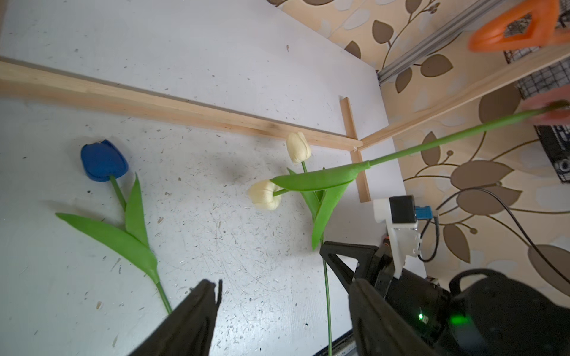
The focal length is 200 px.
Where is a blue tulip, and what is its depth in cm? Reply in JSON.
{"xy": [104, 160], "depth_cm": 21.3}
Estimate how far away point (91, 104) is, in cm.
23.6
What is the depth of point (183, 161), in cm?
28.5
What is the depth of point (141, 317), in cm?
22.1
